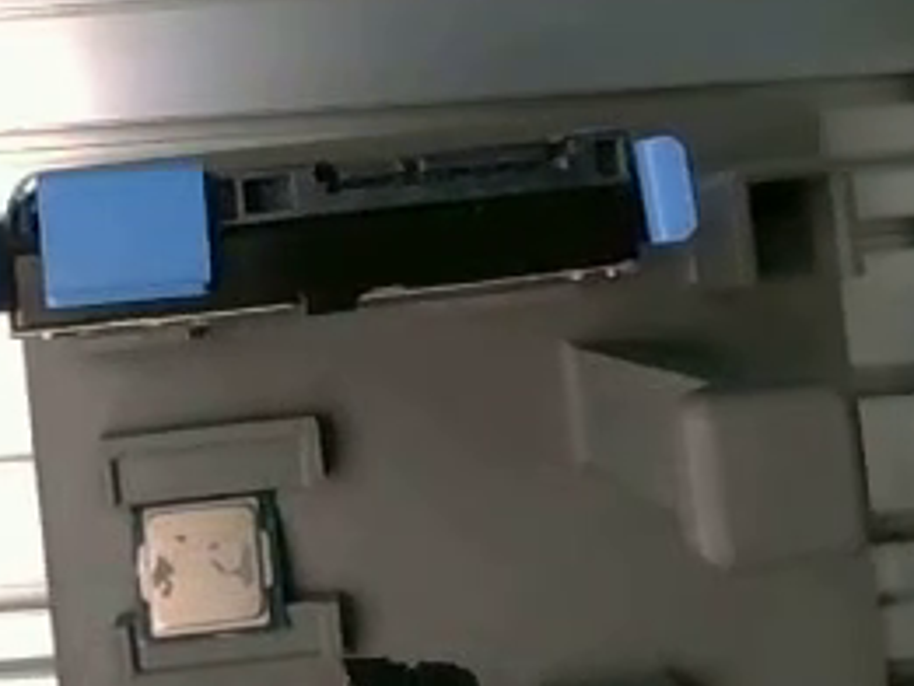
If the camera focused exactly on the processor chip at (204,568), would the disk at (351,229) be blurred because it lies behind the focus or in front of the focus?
In front of the focus
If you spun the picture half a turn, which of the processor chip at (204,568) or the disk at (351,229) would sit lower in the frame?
The disk
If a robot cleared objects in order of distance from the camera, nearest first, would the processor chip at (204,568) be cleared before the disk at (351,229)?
No
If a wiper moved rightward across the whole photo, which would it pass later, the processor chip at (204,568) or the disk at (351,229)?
The disk
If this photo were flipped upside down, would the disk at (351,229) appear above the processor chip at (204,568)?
No
